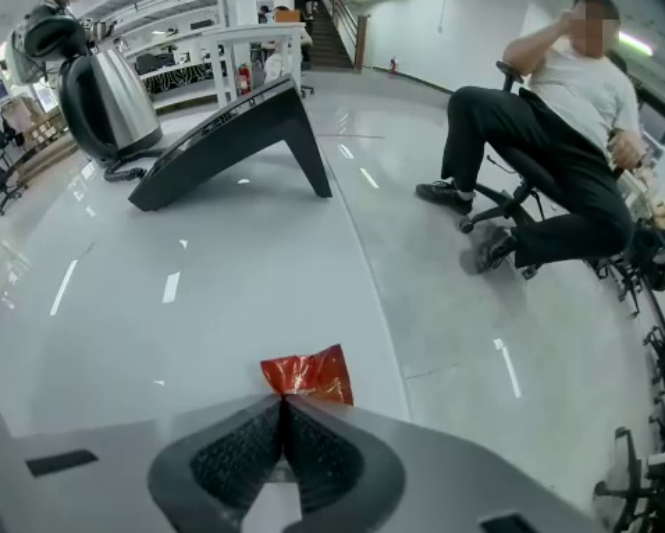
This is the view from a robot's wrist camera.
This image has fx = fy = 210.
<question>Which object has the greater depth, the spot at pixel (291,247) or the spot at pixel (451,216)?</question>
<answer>the spot at pixel (451,216)</answer>
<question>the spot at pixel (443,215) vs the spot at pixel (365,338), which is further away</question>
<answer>the spot at pixel (443,215)</answer>
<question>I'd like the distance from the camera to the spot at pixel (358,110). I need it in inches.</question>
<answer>84.6 inches</answer>
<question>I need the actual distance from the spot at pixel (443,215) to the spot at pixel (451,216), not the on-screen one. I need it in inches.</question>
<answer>2.1 inches</answer>
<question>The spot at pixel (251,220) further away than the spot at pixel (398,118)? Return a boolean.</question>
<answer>false</answer>
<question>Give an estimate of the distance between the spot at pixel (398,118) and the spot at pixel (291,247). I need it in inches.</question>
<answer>105.9 inches</answer>
